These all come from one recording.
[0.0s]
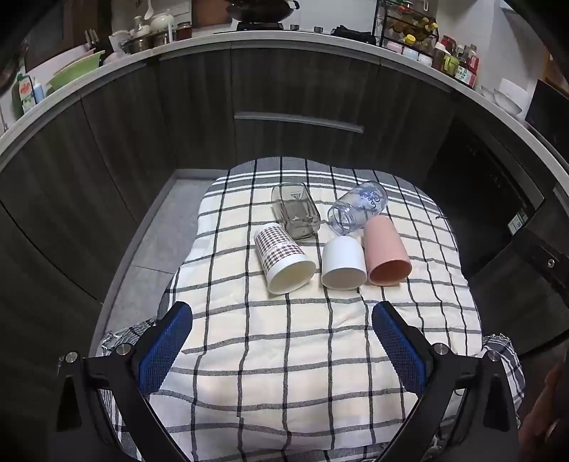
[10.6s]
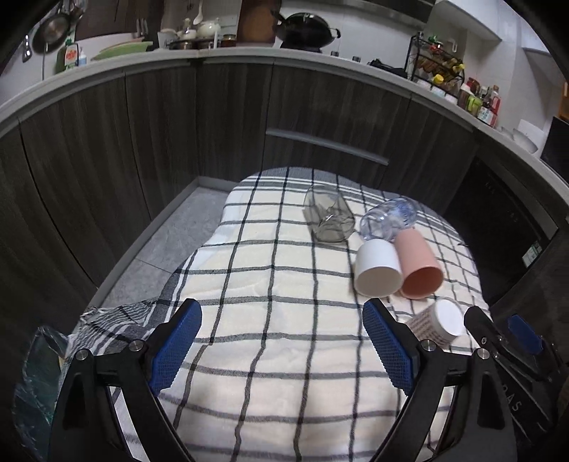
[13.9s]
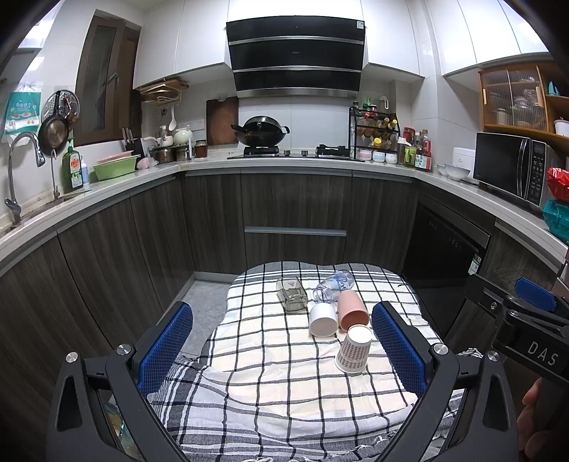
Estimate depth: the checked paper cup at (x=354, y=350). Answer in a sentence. The depth is 364 mm.
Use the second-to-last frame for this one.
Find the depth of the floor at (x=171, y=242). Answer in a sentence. It's about 927 mm away.
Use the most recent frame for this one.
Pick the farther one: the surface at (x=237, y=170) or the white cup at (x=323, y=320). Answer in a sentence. The surface at (x=237, y=170) is the more distant one.
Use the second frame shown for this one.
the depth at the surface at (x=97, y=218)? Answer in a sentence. It's about 539 mm away.
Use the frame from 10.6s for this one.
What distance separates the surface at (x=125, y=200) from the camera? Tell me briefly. 658 mm from the camera.
